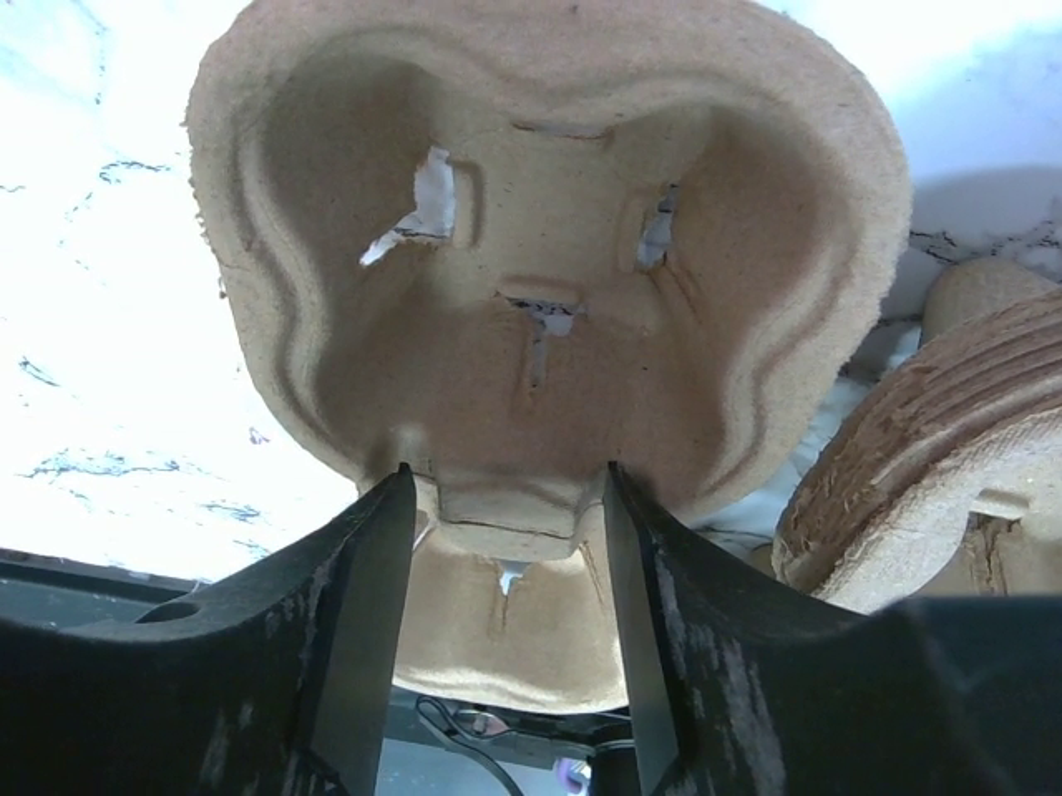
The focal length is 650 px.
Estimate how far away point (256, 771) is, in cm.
6.8
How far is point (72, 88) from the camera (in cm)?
13.5
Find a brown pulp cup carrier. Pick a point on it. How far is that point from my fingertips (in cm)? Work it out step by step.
Where the fingertips would meet: pixel (508, 487), depth ≈ 14.9 cm
Brown pulp cup carrier: pixel (691, 364), depth ≈ 13.2 cm
Forward = object depth − fingertip depth = 13.2 − 14.9 = -1.7 cm
Right of the fingertips ≈ 3.7 cm
Down from the fingertips ≈ -2.7 cm
Straight-line distance = √(forward² + right² + down²) = √((-1.7)² + 3.7² + (-2.7)²) = 4.9 cm
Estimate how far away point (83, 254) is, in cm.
16.6
